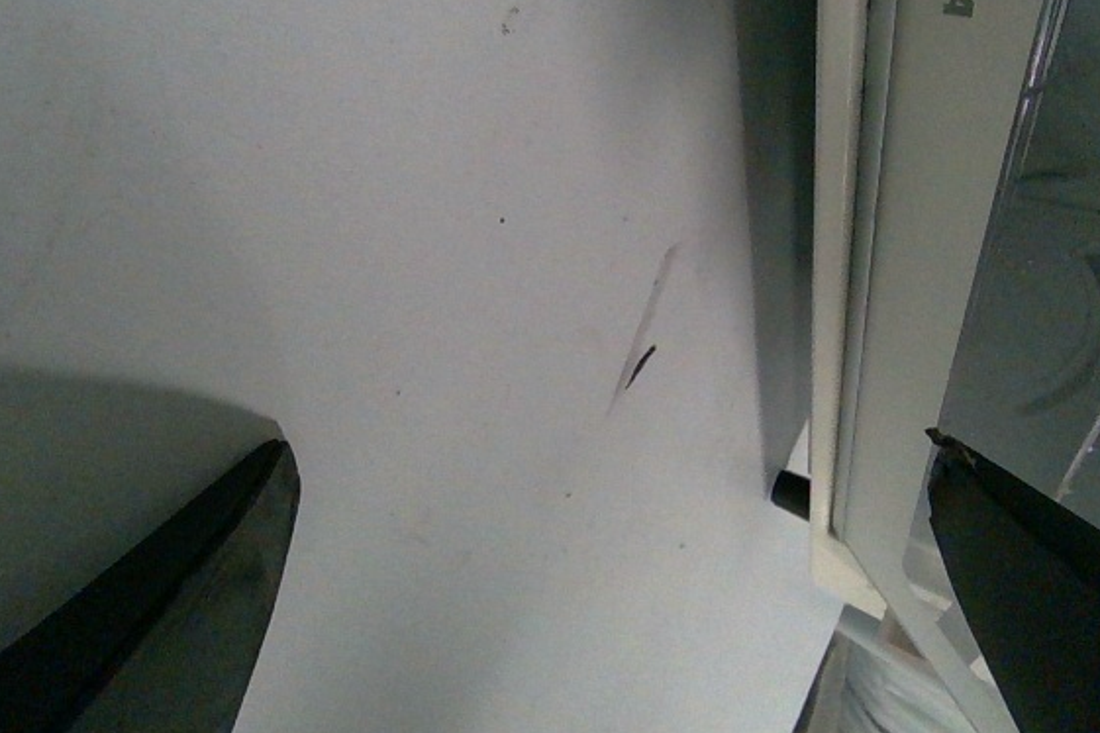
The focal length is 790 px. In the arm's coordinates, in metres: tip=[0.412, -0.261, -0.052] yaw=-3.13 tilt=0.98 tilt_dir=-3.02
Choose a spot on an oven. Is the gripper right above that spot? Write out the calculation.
Oven: at (910, 195)
Where the gripper would land: (411, 374)
Error right in the image ≈ 0.102 m
Error up in the image ≈ 0.012 m
Image right, in the arm's axes = (cos(yaw), sin(yaw)) = (cos(-3.13), sin(-3.13)) = (-1.000, -0.012)
Image up, in the arm's axes = (-sin(yaw), cos(yaw)) = (0.012, -1.000)
Move = error right · image right + error up · image up = 0.102 · (-1.000, -0.012) + 0.012 · (0.012, -1.000) = (-0.102, -0.013) m
New position = tip + move = (0.412, -0.261) + (-0.102, -0.013) = (0.310, -0.274) m
Distance to move = √((-0.102)² + (-0.013)²) = 0.103 m
Lined up (within 0.02 m)? 0.103 ≥ 0.02, so no
